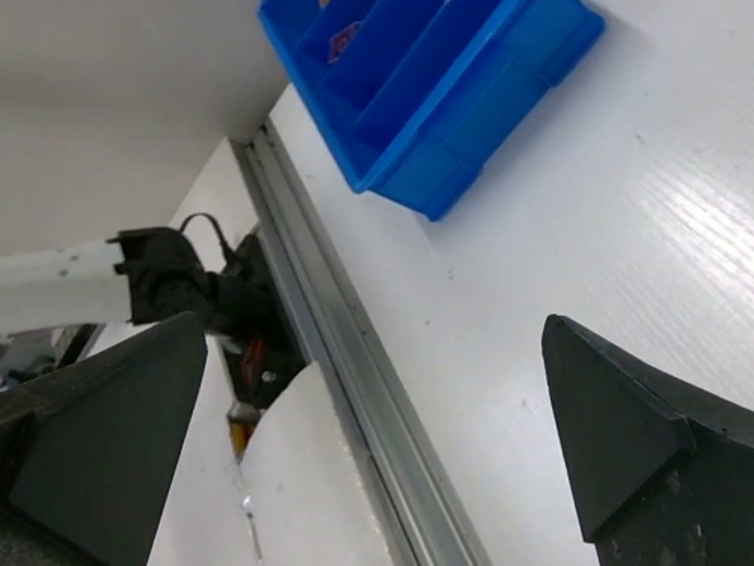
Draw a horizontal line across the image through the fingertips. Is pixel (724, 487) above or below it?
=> Below.
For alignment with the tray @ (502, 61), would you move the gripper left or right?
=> Right.
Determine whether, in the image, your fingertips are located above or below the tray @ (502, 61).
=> Below.
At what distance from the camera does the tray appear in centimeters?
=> Roughly 38.4cm.
